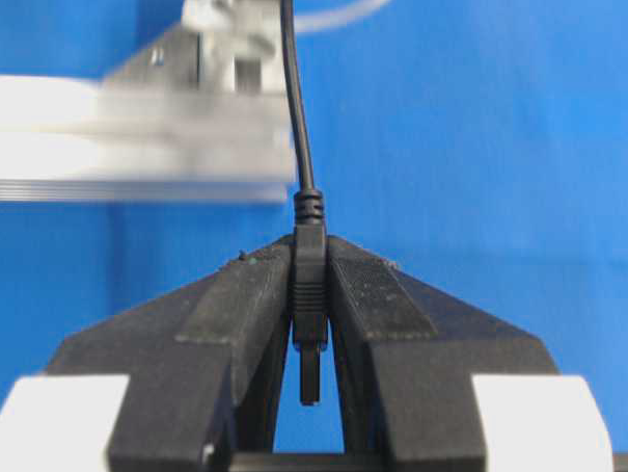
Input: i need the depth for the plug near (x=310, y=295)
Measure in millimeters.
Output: Close to 137 millimeters.
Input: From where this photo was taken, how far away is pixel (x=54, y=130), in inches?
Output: Roughly 8 inches.
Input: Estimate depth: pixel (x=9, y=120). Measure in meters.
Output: Roughly 0.19 meters.
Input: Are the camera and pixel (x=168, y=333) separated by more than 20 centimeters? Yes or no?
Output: no
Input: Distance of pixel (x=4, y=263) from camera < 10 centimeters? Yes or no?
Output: no
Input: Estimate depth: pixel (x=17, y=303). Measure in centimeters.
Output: 20 centimeters.
